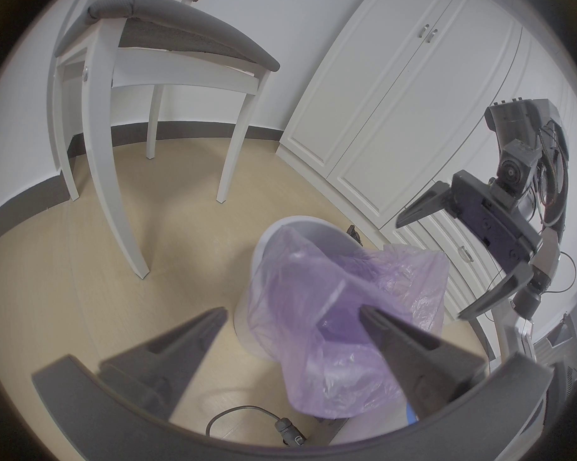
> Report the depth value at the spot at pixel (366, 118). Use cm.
From the viewpoint of this photo, the spot at pixel (366, 118) is 62.8 centimetres away.
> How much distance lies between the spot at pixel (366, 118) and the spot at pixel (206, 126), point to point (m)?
The estimated distance from the spot at pixel (206, 126) to the spot at pixel (366, 118) is 0.815 metres.
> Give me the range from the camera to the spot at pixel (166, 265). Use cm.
The spot at pixel (166, 265) sits 32.4 centimetres from the camera.
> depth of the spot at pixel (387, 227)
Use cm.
The distance from the camera to the spot at pixel (387, 227) is 75.5 centimetres.
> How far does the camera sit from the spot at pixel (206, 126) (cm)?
The range from the camera to the spot at pixel (206, 126) is 72.4 centimetres.
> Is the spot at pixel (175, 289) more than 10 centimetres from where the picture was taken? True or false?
true
